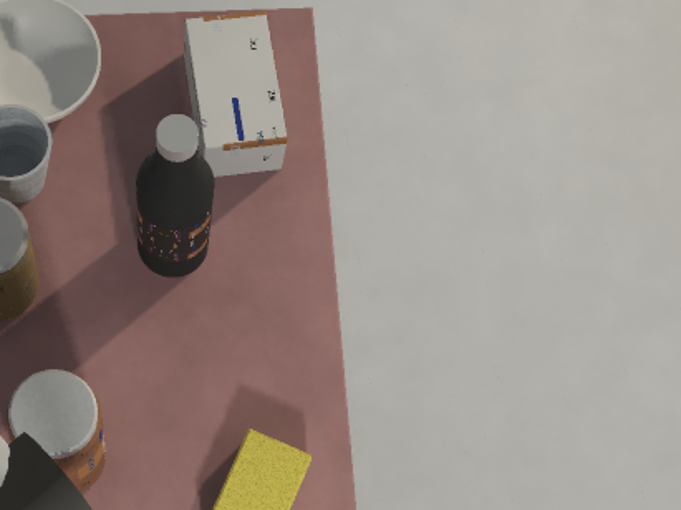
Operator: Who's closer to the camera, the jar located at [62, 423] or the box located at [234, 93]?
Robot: jar
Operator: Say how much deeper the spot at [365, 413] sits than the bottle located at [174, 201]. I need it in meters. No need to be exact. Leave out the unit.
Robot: 0.8
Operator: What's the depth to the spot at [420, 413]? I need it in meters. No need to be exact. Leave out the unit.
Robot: 2.0
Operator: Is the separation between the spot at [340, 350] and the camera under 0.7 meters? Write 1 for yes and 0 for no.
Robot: 0
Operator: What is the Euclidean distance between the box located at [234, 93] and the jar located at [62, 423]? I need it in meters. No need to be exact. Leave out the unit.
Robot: 0.3
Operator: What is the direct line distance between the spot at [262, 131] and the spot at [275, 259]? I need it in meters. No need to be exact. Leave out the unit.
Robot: 0.1
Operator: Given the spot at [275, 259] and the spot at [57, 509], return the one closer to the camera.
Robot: spot at [57, 509]
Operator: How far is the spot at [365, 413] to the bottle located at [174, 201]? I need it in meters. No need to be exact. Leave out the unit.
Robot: 0.9
